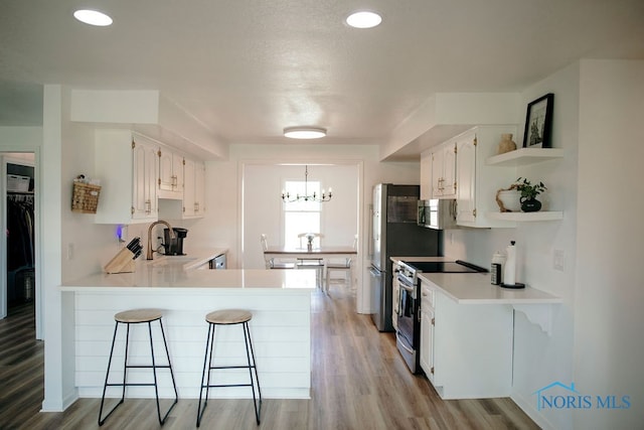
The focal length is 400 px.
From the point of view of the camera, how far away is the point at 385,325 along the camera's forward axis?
4.73 meters

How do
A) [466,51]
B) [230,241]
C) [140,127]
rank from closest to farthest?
[466,51]
[140,127]
[230,241]

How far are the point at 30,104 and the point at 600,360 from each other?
4.60m

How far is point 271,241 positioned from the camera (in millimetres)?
8172

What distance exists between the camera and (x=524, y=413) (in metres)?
2.87

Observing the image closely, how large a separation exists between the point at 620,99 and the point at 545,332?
1522mm

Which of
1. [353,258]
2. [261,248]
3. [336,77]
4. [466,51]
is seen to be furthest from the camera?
[261,248]

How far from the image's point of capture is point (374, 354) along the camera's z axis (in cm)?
402

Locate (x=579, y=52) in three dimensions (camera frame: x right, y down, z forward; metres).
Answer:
(1.43, -0.90, 2.22)

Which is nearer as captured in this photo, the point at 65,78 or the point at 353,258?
the point at 65,78

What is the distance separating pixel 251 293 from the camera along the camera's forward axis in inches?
119

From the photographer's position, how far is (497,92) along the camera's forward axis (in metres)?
2.95

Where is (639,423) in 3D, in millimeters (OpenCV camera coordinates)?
(1904, 1249, 2389)

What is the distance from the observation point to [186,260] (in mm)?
4508

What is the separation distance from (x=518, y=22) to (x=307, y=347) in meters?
2.52

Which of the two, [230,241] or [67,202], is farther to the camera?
[230,241]

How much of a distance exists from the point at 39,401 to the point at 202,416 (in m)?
1.30

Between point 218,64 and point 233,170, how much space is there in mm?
3146

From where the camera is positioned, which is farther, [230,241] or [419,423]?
[230,241]

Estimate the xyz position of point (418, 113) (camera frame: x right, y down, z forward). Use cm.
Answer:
(83, -88, 343)

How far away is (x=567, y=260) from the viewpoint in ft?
7.96

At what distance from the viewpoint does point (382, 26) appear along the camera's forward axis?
6.19ft

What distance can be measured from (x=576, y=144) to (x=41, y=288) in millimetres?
5007
